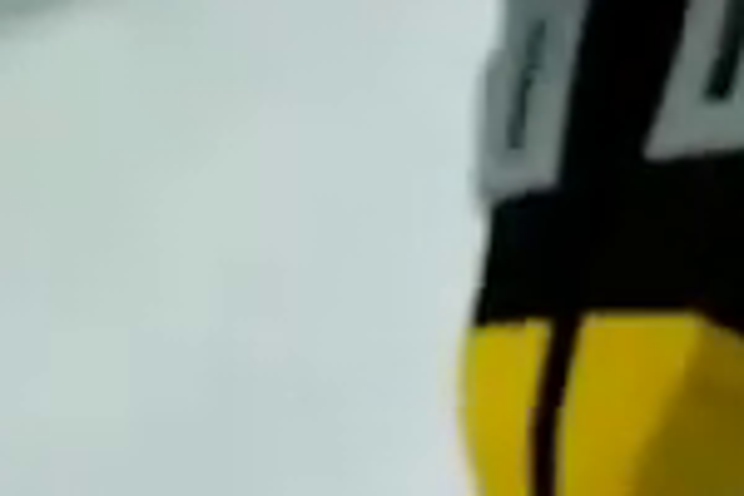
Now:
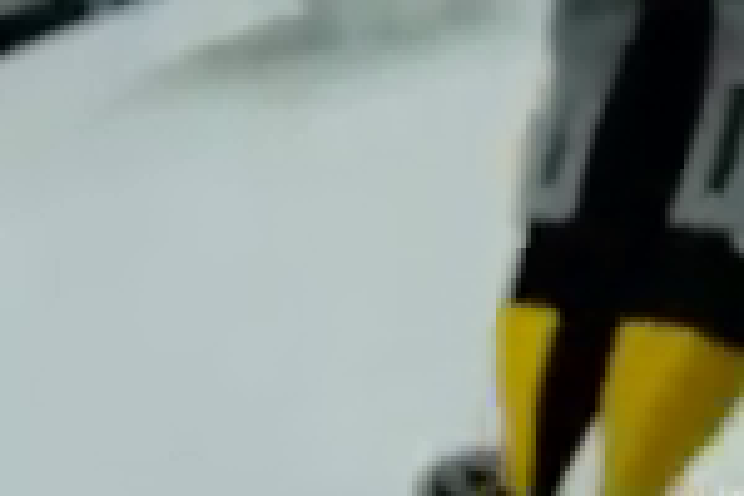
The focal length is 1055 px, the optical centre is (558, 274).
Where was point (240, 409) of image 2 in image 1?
out of view
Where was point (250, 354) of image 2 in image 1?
out of view
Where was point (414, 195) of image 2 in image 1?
[39, 177]
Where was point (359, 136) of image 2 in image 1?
out of view
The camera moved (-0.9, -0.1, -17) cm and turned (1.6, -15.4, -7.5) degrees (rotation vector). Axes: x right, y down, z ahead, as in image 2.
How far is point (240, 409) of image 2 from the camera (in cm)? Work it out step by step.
Same point in image 1: out of view, so can't triangulate
Depth by eye ≈ 40.3 cm
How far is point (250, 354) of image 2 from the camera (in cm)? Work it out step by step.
Same point in image 1: out of view, so can't triangulate
Depth by eye ≈ 44.2 cm
